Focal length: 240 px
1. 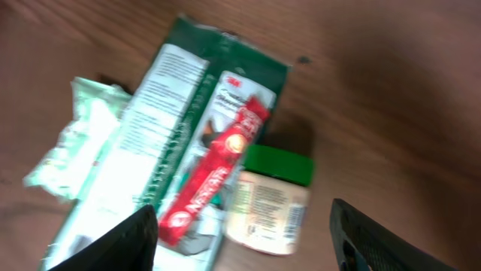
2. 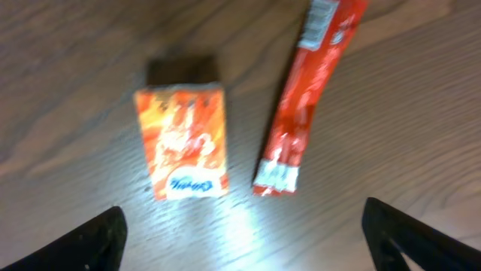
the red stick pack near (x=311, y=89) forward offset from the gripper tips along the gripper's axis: 9.4 cm
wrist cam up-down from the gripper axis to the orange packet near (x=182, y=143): 0.5 cm up
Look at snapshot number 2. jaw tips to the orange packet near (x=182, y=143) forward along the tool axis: 5.9 cm
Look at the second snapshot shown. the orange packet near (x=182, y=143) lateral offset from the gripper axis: 3.4 cm to the left
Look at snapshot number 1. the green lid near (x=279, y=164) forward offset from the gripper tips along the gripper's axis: 10.3 cm
